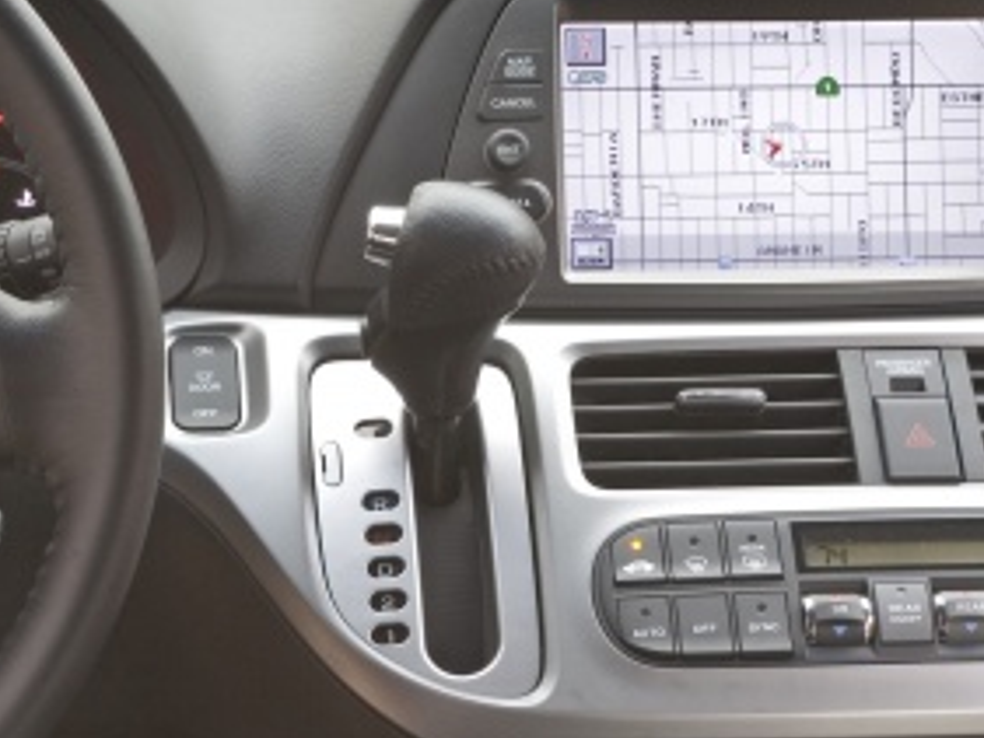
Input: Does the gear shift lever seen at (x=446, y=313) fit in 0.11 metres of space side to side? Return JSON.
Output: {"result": true}
